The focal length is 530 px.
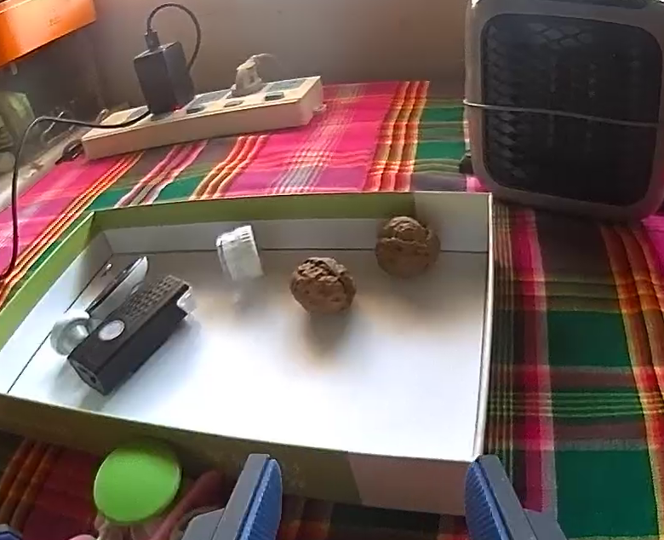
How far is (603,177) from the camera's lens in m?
0.243

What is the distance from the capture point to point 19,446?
0.207 metres

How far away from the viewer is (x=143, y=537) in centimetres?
14.3

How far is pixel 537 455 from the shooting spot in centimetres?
16.4

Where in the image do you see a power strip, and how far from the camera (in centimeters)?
(203, 112), 46.5 centimeters

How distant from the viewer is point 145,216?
11.70 inches

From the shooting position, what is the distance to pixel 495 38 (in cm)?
23.8

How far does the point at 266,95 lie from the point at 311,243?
0.230 m

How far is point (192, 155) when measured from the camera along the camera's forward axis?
0.447 metres

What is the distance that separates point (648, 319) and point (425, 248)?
0.107 m

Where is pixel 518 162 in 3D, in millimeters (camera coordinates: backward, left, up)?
(-266, -99, 60)

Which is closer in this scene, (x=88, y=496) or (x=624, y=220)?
(x=88, y=496)

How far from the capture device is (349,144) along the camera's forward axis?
40.1 cm

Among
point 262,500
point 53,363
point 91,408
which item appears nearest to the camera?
point 262,500

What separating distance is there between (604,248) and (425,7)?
38.6 cm

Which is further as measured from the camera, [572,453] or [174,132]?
[174,132]

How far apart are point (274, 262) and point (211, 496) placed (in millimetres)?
142

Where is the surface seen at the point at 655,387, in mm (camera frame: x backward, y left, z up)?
(-174, -127, -43)

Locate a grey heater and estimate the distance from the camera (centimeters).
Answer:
[577, 99], 23.1 centimeters
